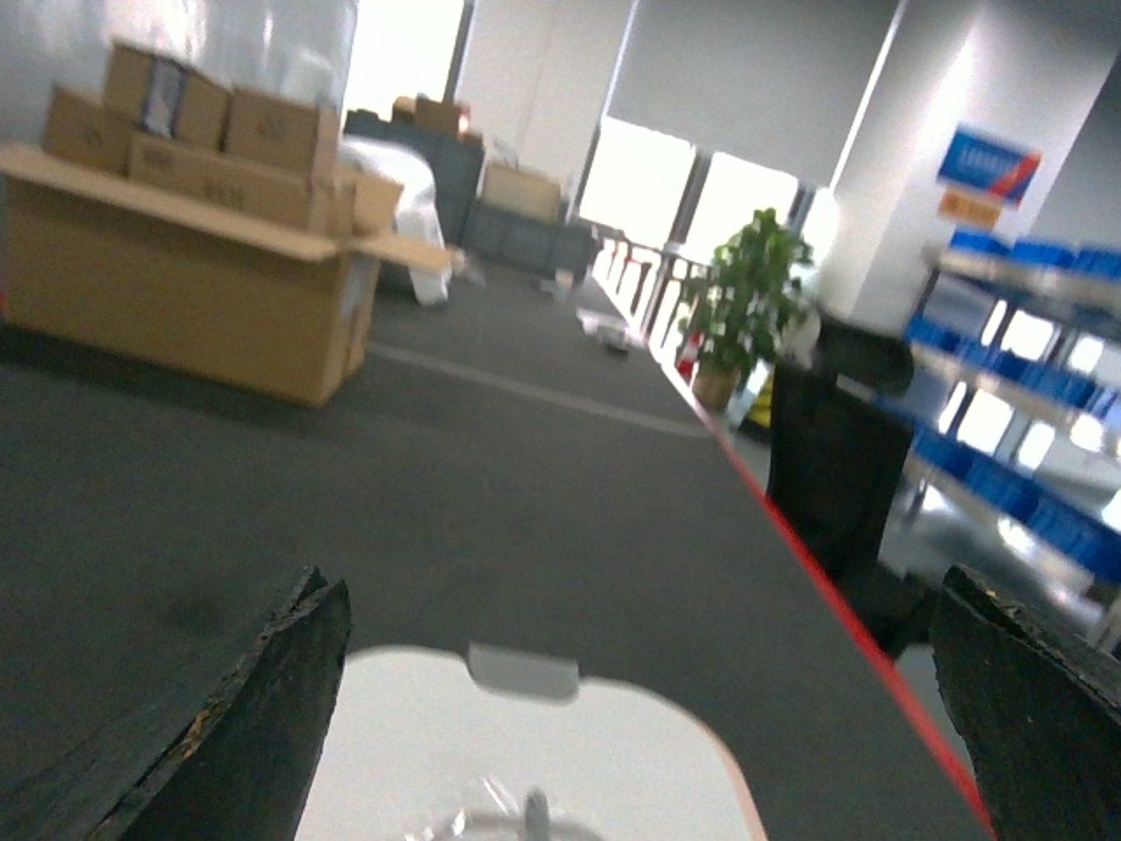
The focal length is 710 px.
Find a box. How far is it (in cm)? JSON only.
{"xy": [153, 88], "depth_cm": 99.2}
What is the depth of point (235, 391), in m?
1.034
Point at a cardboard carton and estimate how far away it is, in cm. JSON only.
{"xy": [277, 132], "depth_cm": 105.2}
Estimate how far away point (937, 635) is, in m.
0.099
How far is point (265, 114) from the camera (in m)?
1.048
